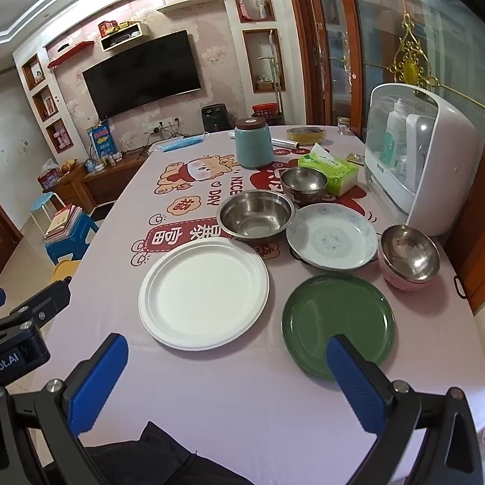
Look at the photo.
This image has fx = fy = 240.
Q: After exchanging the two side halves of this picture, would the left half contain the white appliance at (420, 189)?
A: Yes
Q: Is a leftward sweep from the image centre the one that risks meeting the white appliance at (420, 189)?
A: No
